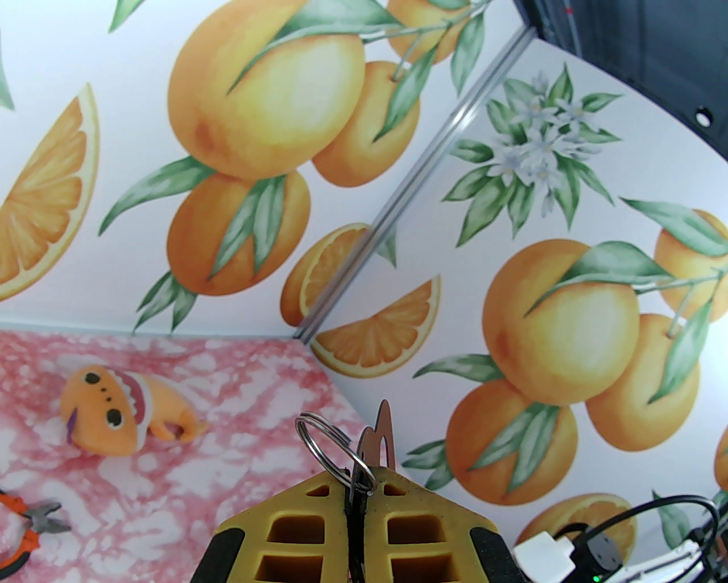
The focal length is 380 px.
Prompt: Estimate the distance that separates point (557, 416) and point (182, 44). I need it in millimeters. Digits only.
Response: 821

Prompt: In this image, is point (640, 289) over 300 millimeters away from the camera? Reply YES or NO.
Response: YES

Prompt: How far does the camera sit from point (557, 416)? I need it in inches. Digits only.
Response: 23.8

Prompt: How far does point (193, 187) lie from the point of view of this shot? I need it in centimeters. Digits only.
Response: 50.3

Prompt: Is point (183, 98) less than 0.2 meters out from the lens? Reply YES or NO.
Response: NO

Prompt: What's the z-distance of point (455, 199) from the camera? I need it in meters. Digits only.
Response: 0.758

